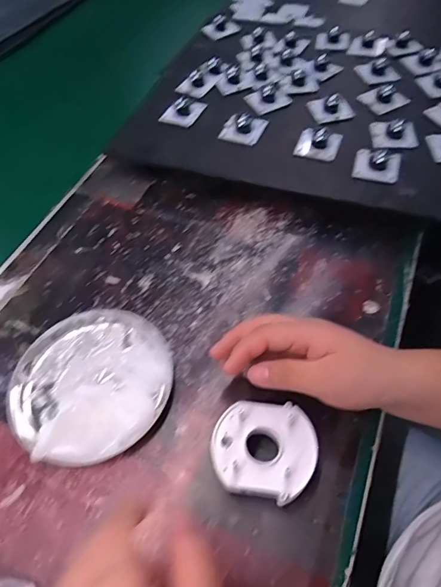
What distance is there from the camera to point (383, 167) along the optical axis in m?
0.427

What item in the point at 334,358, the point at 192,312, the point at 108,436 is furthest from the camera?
the point at 192,312

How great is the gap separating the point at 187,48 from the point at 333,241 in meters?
0.417

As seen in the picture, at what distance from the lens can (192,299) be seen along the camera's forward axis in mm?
393

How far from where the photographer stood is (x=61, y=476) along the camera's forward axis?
30.5 cm

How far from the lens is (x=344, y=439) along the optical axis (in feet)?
1.023

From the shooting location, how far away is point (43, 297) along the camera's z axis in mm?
400

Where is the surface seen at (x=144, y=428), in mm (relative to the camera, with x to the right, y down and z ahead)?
(-58, 103, 314)

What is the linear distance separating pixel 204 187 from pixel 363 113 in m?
0.215

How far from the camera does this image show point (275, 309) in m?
0.381

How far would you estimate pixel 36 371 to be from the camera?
13.97 inches

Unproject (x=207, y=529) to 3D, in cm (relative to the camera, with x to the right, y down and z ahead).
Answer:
(-0.9, 16.1, 28.2)

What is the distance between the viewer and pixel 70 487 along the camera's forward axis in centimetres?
30.1

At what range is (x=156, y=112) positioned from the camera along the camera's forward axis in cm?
51.4

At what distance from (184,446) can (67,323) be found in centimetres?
15.4

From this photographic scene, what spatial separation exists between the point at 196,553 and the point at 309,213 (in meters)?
0.332

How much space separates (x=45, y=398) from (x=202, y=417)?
0.131 m

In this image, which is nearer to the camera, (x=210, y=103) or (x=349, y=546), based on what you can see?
(x=349, y=546)

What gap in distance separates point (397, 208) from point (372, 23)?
513 millimetres

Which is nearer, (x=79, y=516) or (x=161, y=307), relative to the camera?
(x=79, y=516)

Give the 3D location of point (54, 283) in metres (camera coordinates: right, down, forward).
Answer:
(-0.164, -0.010, 0.409)

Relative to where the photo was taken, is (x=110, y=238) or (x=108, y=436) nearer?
(x=108, y=436)

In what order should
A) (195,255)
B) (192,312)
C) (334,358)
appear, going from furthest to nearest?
1. (195,255)
2. (192,312)
3. (334,358)
